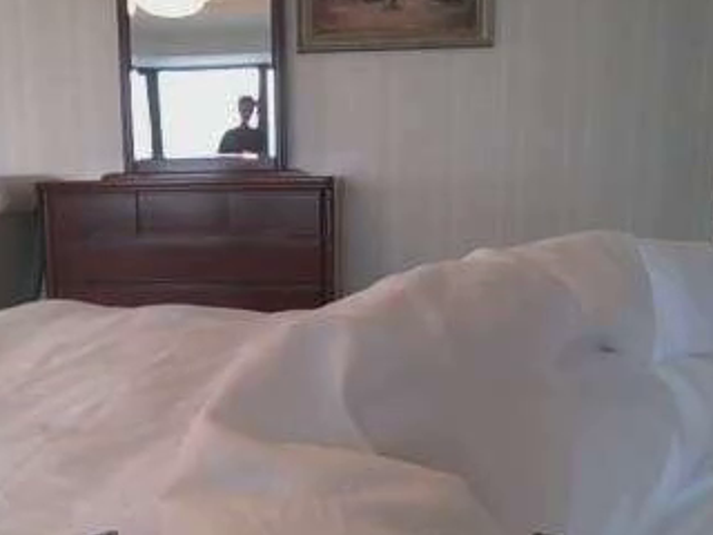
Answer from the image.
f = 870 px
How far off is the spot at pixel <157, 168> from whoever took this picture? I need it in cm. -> 371.7 centimeters
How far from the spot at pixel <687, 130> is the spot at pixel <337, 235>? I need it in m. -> 1.460 meters
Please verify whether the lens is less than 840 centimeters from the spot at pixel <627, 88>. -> yes
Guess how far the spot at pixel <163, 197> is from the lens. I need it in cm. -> 330.6 centimeters
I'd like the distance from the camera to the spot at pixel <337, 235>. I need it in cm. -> 370.7 centimeters
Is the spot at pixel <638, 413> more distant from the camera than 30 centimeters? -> yes
